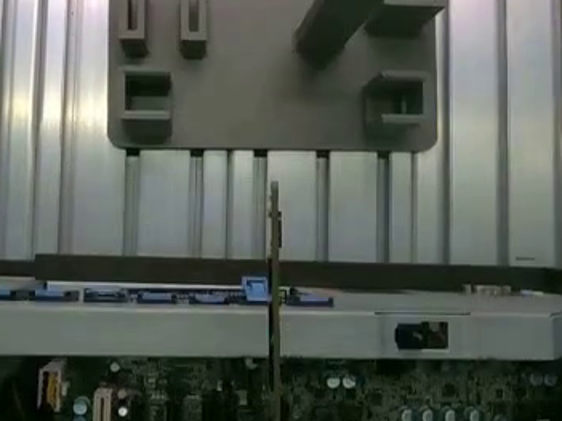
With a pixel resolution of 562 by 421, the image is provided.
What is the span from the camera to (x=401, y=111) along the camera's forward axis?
1.282ft

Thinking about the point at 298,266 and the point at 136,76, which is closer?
the point at 136,76

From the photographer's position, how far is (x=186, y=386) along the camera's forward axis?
366 mm

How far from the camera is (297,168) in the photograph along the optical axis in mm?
401

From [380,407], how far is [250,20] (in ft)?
0.82

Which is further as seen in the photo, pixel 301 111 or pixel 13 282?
pixel 301 111

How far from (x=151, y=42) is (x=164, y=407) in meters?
0.22

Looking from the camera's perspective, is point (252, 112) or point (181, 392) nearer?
point (181, 392)

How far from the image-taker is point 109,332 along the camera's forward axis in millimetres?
215

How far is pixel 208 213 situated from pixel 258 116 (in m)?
0.07

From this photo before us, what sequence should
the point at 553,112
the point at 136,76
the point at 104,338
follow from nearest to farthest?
the point at 104,338 → the point at 136,76 → the point at 553,112

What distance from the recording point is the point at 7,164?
377 mm

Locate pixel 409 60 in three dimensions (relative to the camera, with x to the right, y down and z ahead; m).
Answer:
(0.081, -0.096, 0.409)

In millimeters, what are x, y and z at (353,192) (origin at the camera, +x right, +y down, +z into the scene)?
(45, -11, 406)

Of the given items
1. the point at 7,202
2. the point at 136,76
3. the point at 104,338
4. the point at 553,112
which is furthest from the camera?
the point at 553,112

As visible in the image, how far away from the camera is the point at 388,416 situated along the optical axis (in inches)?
15.00

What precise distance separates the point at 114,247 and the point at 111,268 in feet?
0.07

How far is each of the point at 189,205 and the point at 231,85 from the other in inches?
3.11

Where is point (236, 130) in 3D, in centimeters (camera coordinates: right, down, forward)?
(-2.8, -5.0, 39.2)

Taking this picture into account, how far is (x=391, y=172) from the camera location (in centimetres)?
41.1

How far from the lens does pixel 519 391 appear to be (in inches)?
15.47

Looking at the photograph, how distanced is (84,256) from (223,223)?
87 millimetres

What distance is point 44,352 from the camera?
0.21 m
